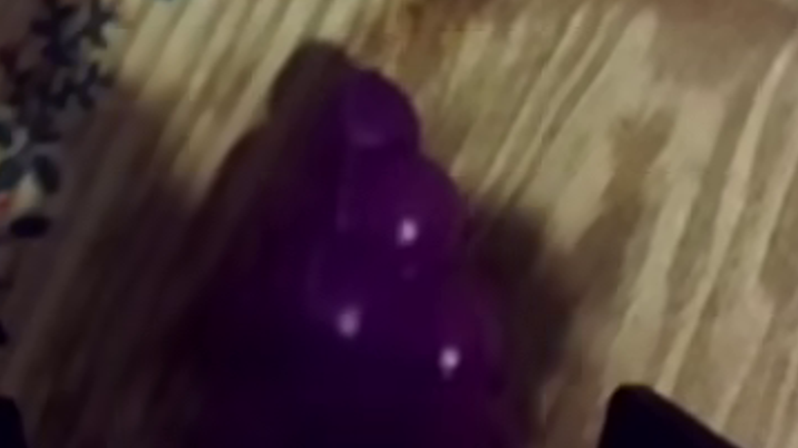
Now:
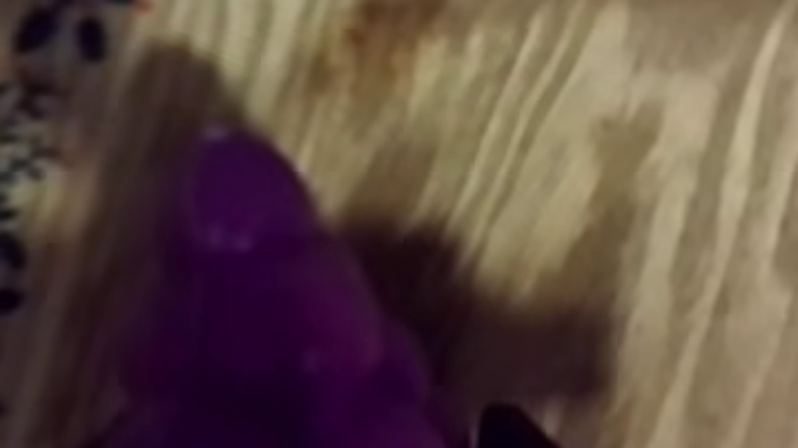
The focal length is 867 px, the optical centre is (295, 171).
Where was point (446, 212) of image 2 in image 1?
[471, 190]
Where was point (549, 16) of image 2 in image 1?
[587, 17]
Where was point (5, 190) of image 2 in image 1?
[53, 113]
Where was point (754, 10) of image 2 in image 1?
[766, 37]
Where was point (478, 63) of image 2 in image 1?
[518, 51]
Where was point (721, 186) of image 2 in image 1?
[721, 195]
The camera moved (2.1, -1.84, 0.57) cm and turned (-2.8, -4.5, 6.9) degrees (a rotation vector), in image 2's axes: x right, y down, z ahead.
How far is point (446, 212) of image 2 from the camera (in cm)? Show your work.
In image 1: (471, 190)
Lens distortion: small
Without the rotation = (471, 190) rotated by (2.8, 4.5, -6.9) degrees = (542, 122)
Shift in x = 542 - 446 = 96 px
Pixels from centre = 542 - 295 = 247 px
Depth = (focal length * move right - pixels from centre * move ahead) / shift = (867 * 2.1 - 247 * 0.57) / 96 = (1820.7 - 140.79) / 96 = 1679.91 / 96 = 17.5 cm
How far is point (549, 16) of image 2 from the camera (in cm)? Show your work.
In image 1: (587, 17)
Lens distortion: too large to triangulate
Depth: about 15.6 cm
